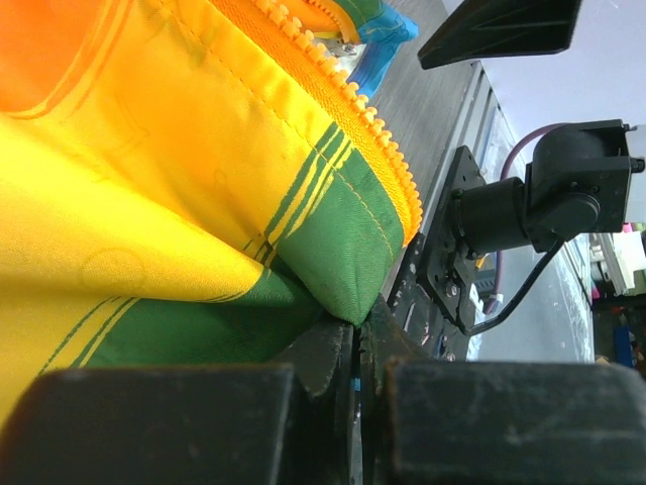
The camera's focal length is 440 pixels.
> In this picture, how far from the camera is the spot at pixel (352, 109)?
About 0.093 m.
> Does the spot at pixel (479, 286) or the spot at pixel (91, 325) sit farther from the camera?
The spot at pixel (479, 286).
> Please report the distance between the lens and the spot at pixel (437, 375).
About 0.033 m.
